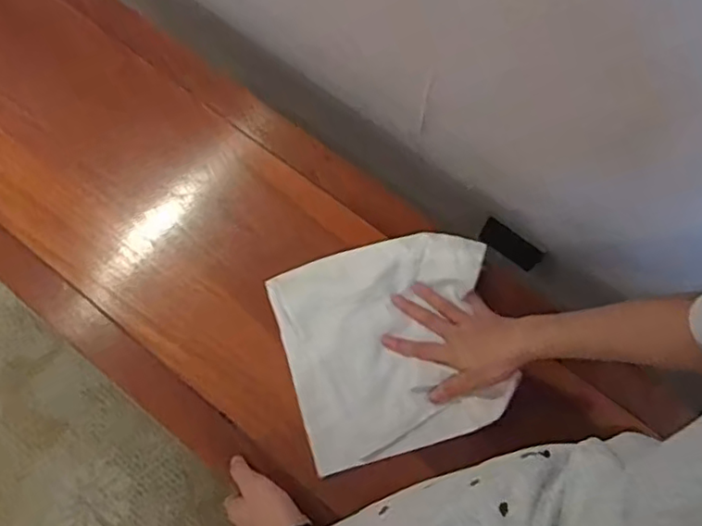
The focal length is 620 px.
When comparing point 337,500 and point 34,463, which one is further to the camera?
point 34,463

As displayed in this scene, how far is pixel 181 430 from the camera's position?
684 mm

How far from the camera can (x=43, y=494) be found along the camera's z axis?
3.532 ft

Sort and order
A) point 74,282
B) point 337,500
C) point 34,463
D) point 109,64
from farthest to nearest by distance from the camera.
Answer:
point 34,463 → point 109,64 → point 74,282 → point 337,500

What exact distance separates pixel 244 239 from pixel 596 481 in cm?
45.7

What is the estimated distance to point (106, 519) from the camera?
3.486 feet

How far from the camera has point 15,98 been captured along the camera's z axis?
0.798 meters

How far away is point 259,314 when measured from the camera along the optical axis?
716mm

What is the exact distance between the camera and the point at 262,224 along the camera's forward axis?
74.9 cm

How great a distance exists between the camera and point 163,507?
1.082 m

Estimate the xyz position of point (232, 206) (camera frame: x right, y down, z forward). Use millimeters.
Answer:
(-144, -70, 754)

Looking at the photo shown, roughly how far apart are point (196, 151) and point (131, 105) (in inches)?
4.44

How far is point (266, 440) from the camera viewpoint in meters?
0.670

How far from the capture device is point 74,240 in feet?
2.435

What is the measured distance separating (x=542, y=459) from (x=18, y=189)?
668mm

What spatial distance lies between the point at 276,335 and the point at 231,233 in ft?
0.452

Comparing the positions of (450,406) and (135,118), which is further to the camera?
(135,118)

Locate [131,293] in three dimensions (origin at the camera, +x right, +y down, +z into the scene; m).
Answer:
(-0.258, 0.035, 0.723)

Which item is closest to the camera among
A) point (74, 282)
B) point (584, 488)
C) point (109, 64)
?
point (584, 488)

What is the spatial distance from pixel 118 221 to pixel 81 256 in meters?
0.059

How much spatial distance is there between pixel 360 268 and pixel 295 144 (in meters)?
0.181

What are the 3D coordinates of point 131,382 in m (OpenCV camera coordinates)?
(-0.247, 0.135, 0.694)

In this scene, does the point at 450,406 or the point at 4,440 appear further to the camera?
the point at 4,440
